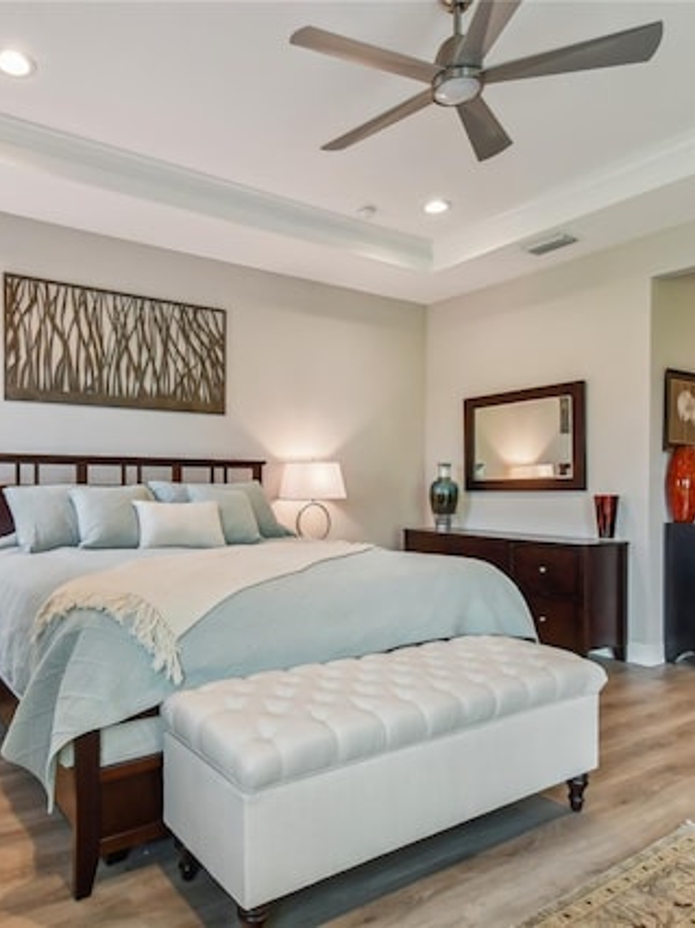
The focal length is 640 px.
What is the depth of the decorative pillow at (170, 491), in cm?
384.2
